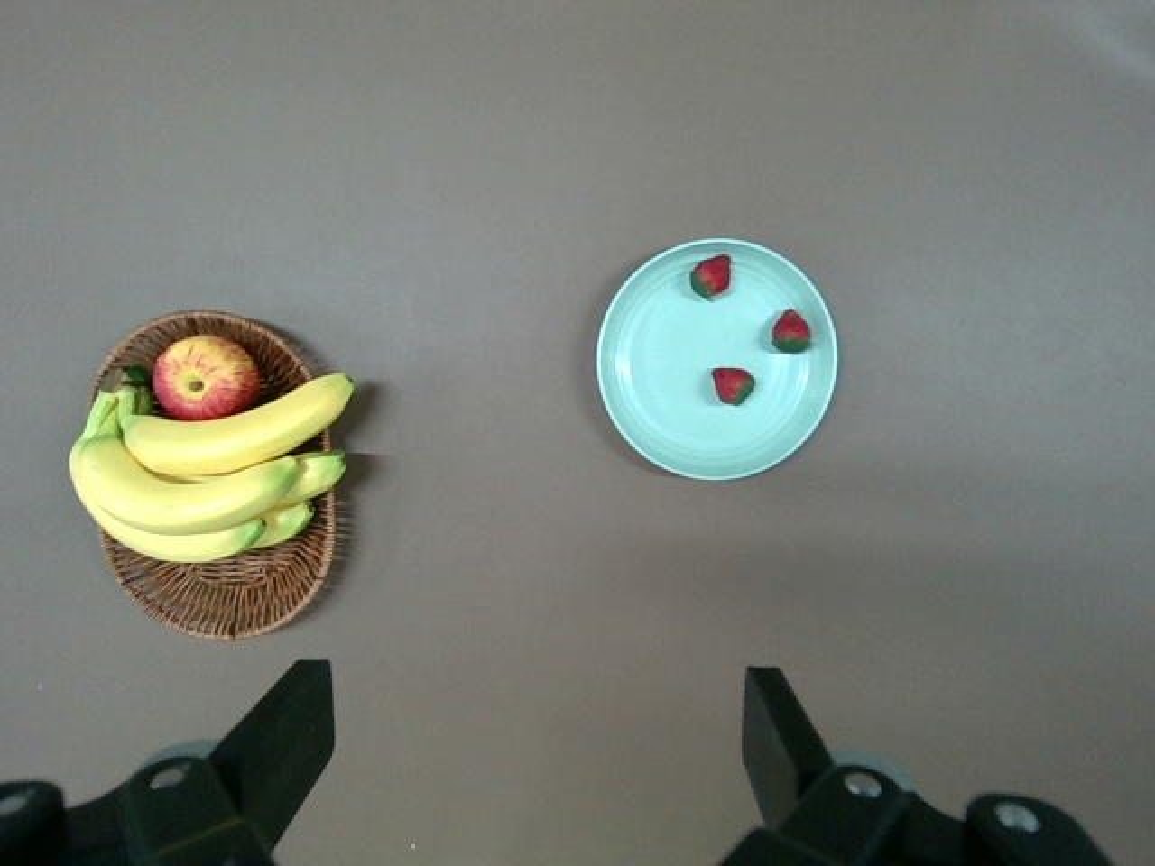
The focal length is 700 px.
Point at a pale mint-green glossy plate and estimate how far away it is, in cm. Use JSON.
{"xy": [663, 338], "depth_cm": 59.7}
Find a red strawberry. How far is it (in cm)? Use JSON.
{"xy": [711, 275], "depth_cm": 56.6}
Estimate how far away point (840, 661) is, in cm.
62.7
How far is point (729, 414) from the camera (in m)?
0.601
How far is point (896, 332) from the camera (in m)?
0.599
